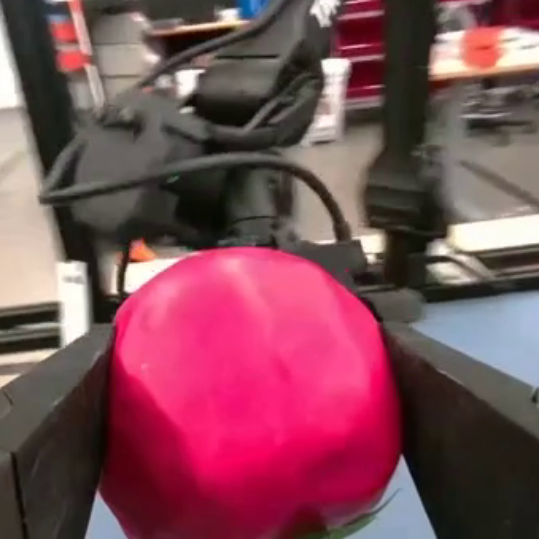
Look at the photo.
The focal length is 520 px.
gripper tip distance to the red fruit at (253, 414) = 28 millimetres
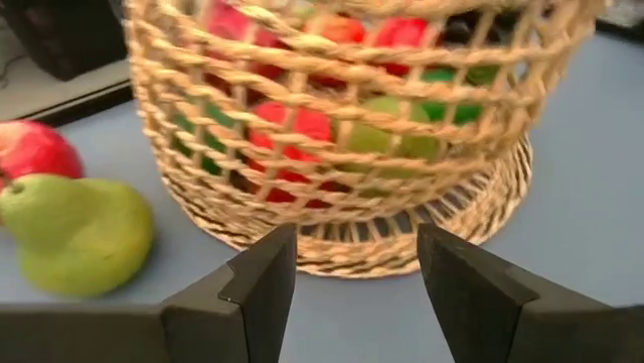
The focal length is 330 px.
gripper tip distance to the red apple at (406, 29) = 107 millimetres
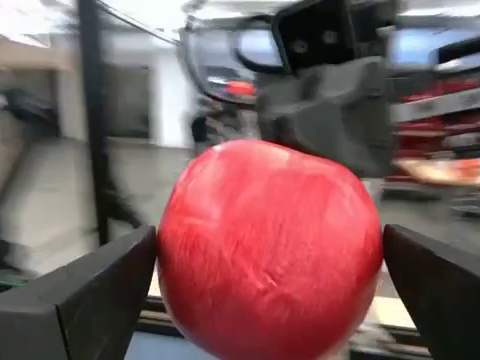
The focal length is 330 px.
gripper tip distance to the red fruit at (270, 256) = 18 millimetres
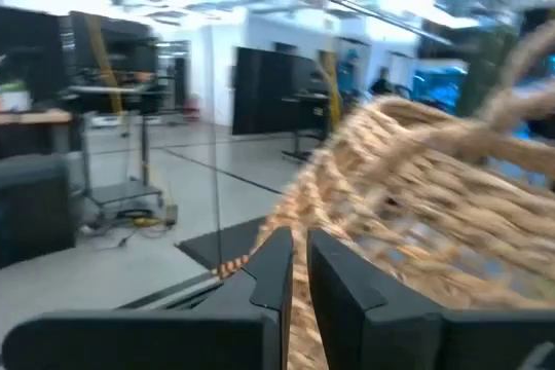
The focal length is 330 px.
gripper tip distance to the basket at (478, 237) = 82 millimetres
